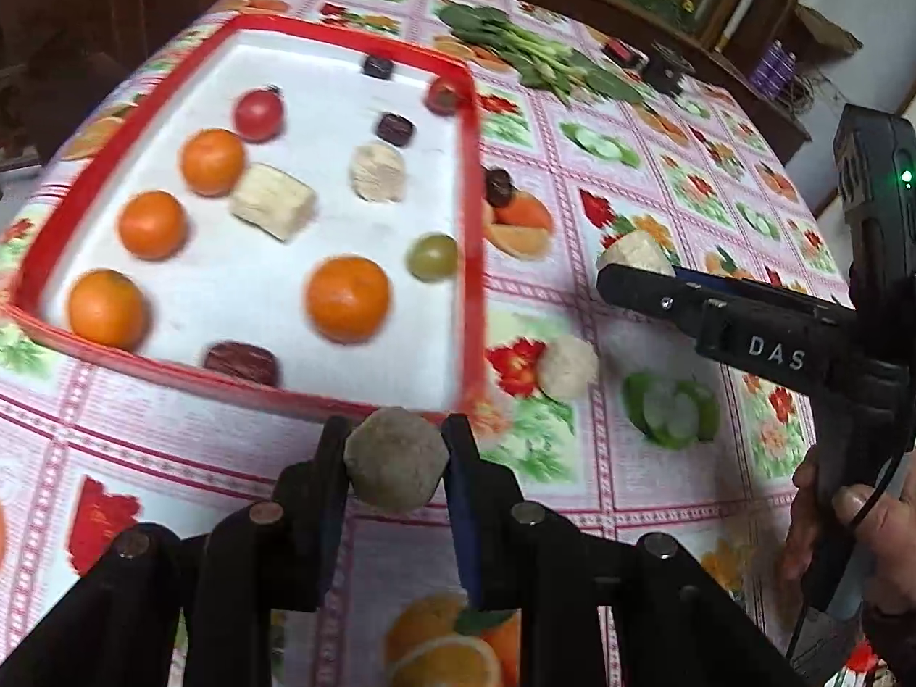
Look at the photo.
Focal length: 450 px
**Question:** In top-left-origin pixel coordinates, would checking whether the y of the round brownish-grey fruit located at (x=396, y=459) is below the y of the green fruit located at (x=432, y=256) numerically return true?
**Answer:** no

**Question:** A crop window is centered on the round brownish-grey fruit located at (x=396, y=459). To re-center it on the pale round fruit located at (x=568, y=368), which way should it slide, right or left?
**Answer:** right

**Question:** In a horizontally flipped copy of this photo, which side of the round brownish-grey fruit located at (x=396, y=459) would the pale round fruit located at (x=568, y=368) be on: left or right?
**Answer:** left

